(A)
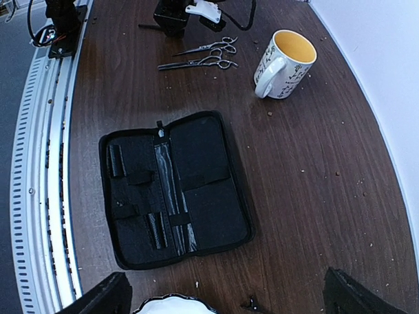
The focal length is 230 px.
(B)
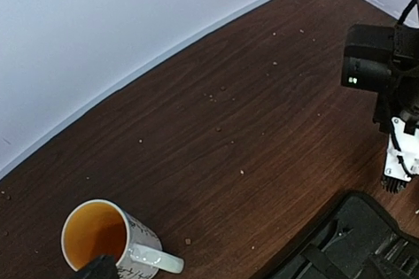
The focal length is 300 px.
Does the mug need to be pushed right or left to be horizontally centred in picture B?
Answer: Right
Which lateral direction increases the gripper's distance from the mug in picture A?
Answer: Left
